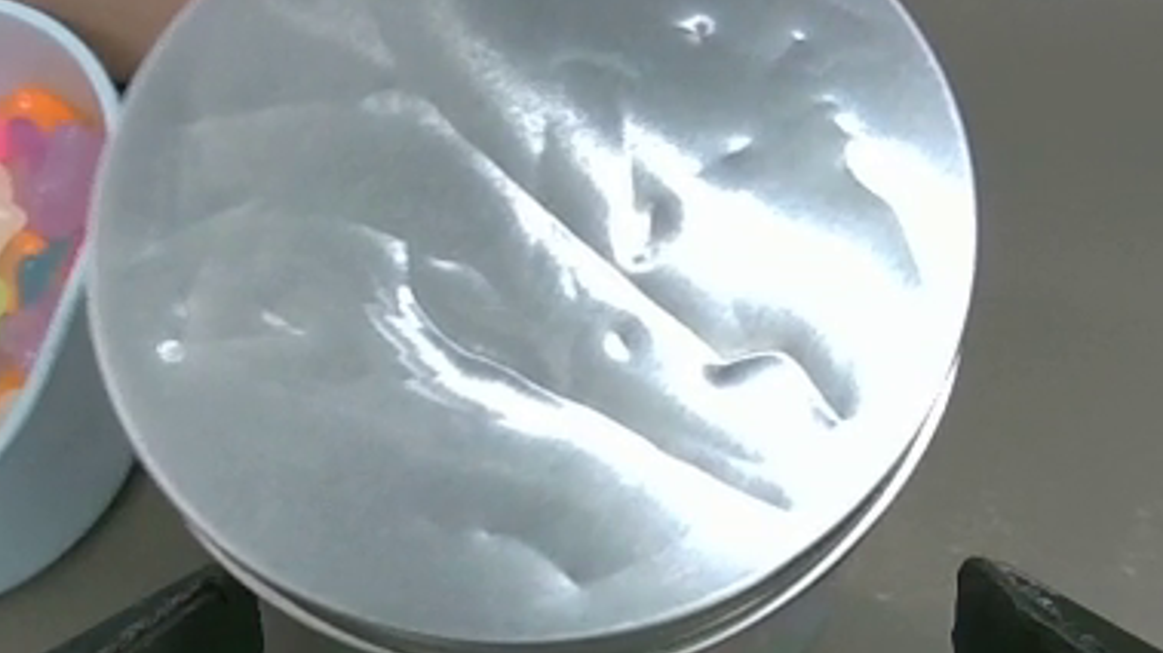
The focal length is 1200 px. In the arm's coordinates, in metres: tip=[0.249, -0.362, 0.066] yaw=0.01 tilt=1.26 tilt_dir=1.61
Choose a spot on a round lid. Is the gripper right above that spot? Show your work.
Round lid: pixel (532, 222)
Spot straight below the gripper: (600, 594)
Offset right in the picture: about -0.003 m
Offset up in the picture: about 0.022 m
Picture right, in the arm's axes = (cos(yaw), sin(yaw)) = (cos(0.01), sin(0.01)) = (1.000, 0.010)
Picture up, in the arm's axes = (-sin(yaw), cos(yaw)) = (-0.010, 1.000)
Move = offset right * picture right + offset up * picture up = -0.003 * (1.000, 0.010) + 0.022 * (-0.010, 1.000) = (-0.003, 0.022) m
Target = tip + move = (0.249, -0.362) + (-0.003, 0.022) = (0.246, -0.340) m
Length of the move = sqrt((-0.003)^2 + 0.022^2) = 0.022 m
Lined up (within 0.02 m)? 0.022 >= 0.02, so no
